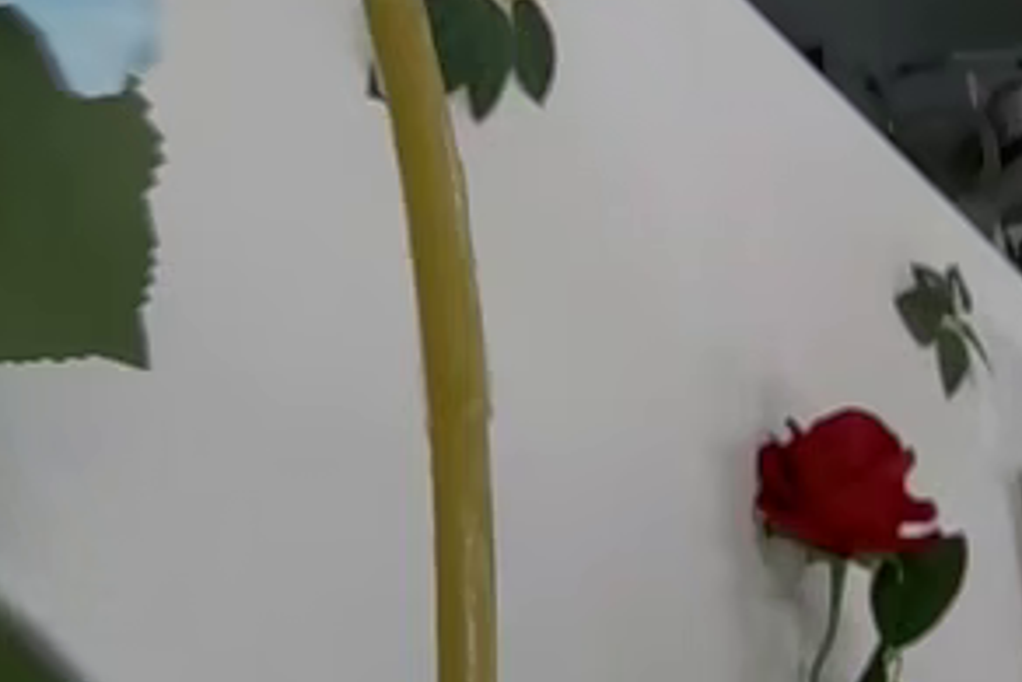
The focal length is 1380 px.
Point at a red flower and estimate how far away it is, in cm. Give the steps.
Pixel: (845, 487)
Opposite edges: (757, 484), (904, 484)
Span in pixels = 904 − 757 = 147 px
Actual span ≈ 6.8 cm
Depth = focal length × actual span / span in pixels = 1380 × 6.8 / 147 = 63.8 cm
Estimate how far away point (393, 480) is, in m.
0.447
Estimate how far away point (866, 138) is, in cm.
95.7
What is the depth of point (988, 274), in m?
1.128
